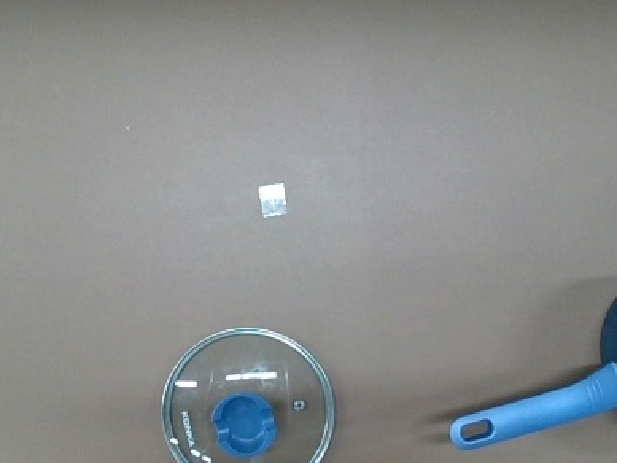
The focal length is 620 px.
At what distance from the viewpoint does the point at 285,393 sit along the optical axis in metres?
0.602

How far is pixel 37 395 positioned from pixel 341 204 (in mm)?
361

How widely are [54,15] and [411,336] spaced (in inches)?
18.66

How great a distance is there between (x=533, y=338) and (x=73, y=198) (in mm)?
476

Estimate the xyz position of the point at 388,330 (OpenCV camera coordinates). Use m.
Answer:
(0.079, 0.098, 0.608)

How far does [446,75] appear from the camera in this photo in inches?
24.47

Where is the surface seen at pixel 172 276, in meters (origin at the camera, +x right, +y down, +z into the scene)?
(-0.136, 0.045, 0.608)

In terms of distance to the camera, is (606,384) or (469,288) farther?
(469,288)

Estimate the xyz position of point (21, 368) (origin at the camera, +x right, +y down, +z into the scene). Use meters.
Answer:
(-0.291, 0.138, 0.601)

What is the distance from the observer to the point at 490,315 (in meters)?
0.609

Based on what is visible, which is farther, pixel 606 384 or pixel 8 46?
pixel 8 46

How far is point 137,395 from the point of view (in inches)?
23.67

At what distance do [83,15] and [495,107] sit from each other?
0.414 meters

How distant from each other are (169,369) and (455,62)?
41.3 cm

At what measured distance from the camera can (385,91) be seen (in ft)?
2.034

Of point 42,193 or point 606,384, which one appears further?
point 42,193

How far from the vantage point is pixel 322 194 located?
61.4 cm

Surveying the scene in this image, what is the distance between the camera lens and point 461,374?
60.6cm

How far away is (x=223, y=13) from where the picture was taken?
24.49 inches

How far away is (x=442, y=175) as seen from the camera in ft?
2.022

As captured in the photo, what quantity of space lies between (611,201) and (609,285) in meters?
0.083
